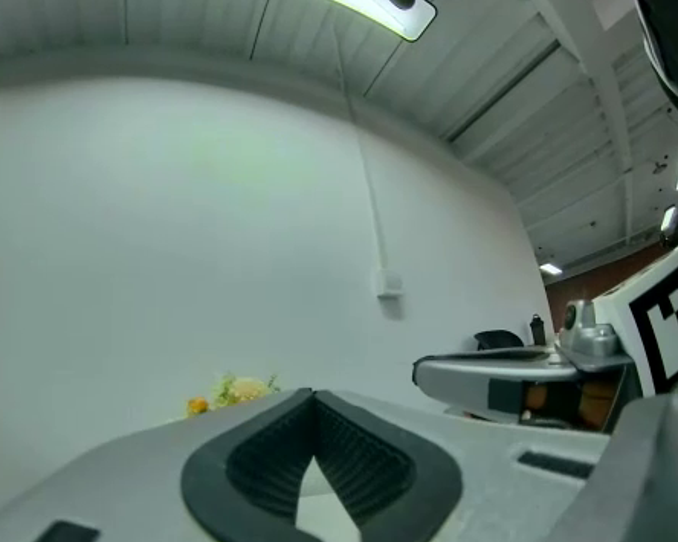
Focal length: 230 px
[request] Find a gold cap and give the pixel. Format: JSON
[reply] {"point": null}
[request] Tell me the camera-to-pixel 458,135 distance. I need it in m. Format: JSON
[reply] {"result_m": 1.604}
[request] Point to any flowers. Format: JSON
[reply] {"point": [228, 391]}
